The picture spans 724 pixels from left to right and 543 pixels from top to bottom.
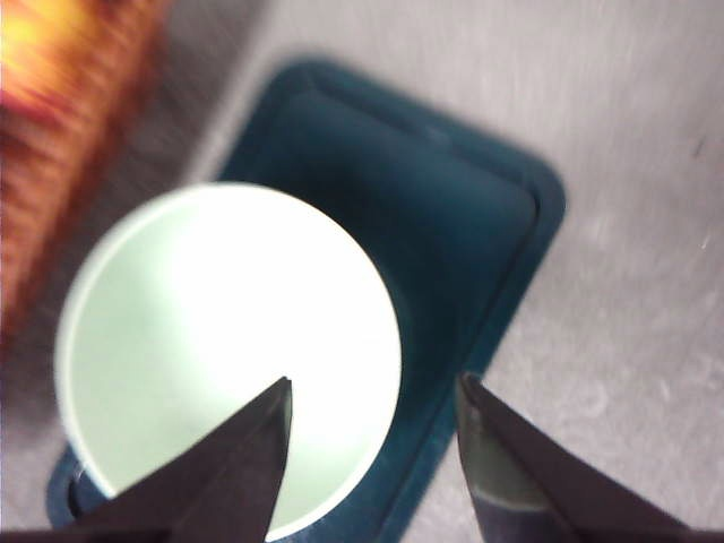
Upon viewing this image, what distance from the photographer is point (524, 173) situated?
0.244 meters

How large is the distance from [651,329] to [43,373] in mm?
302

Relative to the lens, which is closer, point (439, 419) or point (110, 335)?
point (110, 335)

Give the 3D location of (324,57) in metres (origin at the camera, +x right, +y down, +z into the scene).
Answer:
(-0.025, -0.112, 0.270)

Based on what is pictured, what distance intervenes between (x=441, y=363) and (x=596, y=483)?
0.164 meters

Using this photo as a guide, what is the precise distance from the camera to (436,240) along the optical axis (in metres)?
0.250

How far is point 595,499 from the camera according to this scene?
0.241 feet

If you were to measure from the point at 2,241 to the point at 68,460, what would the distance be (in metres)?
0.115

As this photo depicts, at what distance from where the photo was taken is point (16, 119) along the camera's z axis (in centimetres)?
27.6

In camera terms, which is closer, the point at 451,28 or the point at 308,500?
the point at 308,500

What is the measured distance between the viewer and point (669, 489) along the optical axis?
22.7 cm

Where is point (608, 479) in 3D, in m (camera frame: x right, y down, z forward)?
(0.036, 0.032, 0.079)

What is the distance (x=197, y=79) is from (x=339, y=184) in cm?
10.0

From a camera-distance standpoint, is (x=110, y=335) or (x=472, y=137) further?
(x=472, y=137)

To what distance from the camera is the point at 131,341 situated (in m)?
0.215

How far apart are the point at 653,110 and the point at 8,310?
0.326 m

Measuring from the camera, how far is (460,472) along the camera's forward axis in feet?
0.782

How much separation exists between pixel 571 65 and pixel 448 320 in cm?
14.2

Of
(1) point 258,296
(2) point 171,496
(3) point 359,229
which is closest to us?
(2) point 171,496

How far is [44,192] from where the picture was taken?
0.212 m

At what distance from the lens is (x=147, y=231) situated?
7.94 inches

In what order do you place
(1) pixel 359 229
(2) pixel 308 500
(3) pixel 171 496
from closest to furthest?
(3) pixel 171 496, (2) pixel 308 500, (1) pixel 359 229

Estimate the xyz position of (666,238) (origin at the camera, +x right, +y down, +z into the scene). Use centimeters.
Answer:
(13.8, -1.5, 24.1)
